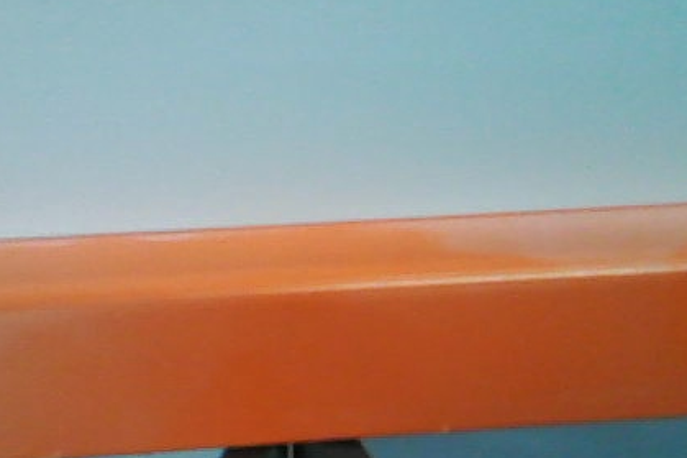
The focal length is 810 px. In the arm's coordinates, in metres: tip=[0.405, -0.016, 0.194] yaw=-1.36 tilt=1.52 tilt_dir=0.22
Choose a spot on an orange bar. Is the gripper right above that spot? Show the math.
Orange bar: at (309, 335)
Where the gripper would land: (291, 450)
Offset right in the image ≈ 0.003 m
Offset up in the image ≈ -0.010 m (measured in the arm's xy plane; from this camera angle, the point appears above the landing spot)
Image right, in the arm's axes = (cos(yaw), sin(yaw)) = (cos(-1.36), sin(-1.36)) = (0.209, -0.978)
Image up, in the arm's axes = (-sin(yaw), cos(yaw)) = (0.978, 0.209)
Move = offset right × image right + offset up × image up = 0.003 × (0.209, -0.978) + (-0.010) × (0.978, 0.209) = (-0.009, -0.005) m
New position = tip + move = (0.405, -0.016) + (-0.009, -0.005) = (0.396, -0.021) m
Distance to move = √((-0.009)² + (-0.005)²) = 0.010 m
Lined up (within 0.02 m)? 0.010 < 0.02, so yes
